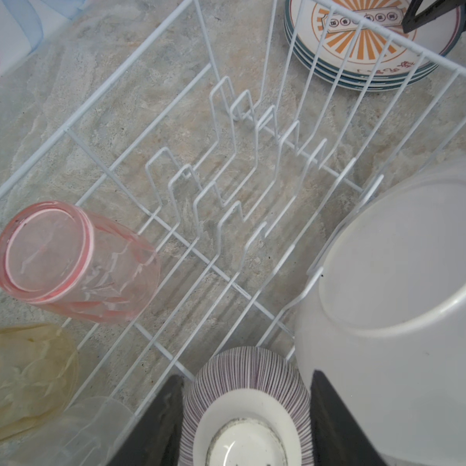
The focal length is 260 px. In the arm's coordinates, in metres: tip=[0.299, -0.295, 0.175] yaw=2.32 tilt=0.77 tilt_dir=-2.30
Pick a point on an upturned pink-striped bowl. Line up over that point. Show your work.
Upturned pink-striped bowl: at (249, 403)
Going straight down, the gripper lands at: (250, 357)
Error right in the picture: about -0.001 m
Error up in the picture: about -0.024 m
Picture right, in the arm's axes = (cos(yaw), sin(yaw)) = (cos(2.32), sin(2.32)) = (-0.681, 0.732)
Picture up, in the arm's axes = (-sin(yaw), cos(yaw)) = (-0.732, -0.681)
Move = error right * picture right + error up * picture up = -0.001 * (-0.681, 0.732) + (-0.024) * (-0.732, -0.681) = (0.018, 0.016) m
Goal = tip + move = (0.299, -0.295) + (0.018, 0.016) = (0.317, -0.279) m
Length of the move = sqrt(0.018^2 + 0.016^2) = 0.024 m
Lined up before the move (within 0.02 m)? 0.024 >= 0.02, so no
